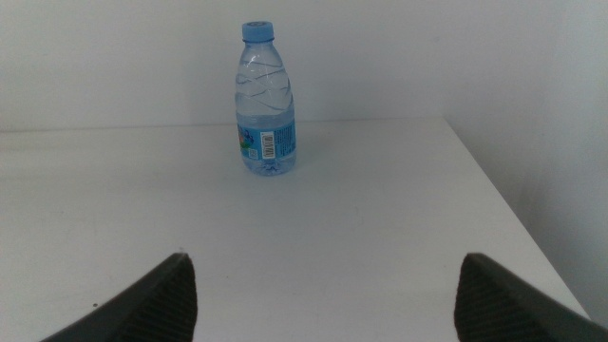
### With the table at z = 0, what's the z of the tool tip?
about 16.3 cm

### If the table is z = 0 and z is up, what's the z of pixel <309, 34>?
about 12.8 cm

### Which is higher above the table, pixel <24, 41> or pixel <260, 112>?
pixel <24, 41>

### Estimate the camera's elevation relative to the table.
about 25.0 cm

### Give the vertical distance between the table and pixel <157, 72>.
about 8.3 cm

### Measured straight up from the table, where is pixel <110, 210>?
about 0.0 cm

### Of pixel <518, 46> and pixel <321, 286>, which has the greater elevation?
pixel <518, 46>

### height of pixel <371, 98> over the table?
about 3.4 cm

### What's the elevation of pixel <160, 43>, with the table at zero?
about 12.2 cm

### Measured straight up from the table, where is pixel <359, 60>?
about 9.0 cm

